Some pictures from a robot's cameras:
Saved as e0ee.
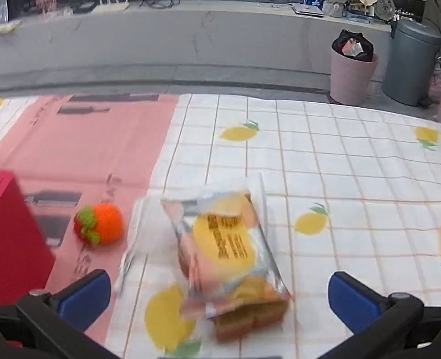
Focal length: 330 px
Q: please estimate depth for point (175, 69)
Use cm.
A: approx. 165.0 centimeters
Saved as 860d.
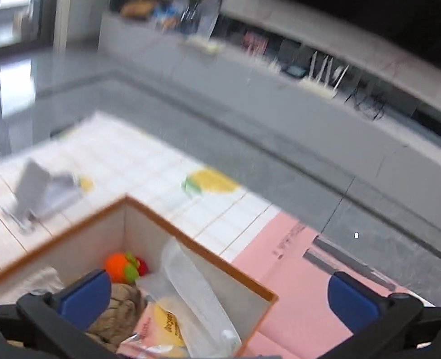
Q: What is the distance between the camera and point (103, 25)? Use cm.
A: approx. 217.8 centimeters
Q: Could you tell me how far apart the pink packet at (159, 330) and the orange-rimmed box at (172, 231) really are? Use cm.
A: approx. 11.1 centimeters
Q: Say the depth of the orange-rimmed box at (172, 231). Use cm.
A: approx. 37.3 centimeters
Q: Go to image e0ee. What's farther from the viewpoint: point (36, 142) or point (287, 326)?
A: point (36, 142)
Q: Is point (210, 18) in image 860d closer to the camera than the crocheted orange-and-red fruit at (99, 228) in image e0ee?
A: no
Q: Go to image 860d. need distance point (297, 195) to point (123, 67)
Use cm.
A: approx. 144.1 centimeters
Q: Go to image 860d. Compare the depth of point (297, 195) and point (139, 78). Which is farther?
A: point (139, 78)
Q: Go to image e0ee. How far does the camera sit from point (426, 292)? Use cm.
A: approx. 29.6 centimeters
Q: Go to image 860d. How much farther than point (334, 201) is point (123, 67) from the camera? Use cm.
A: approx. 66.2 centimeters
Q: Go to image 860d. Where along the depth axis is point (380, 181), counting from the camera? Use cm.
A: approx. 156.7 centimeters
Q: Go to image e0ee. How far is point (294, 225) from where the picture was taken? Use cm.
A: approx. 36.7 centimeters
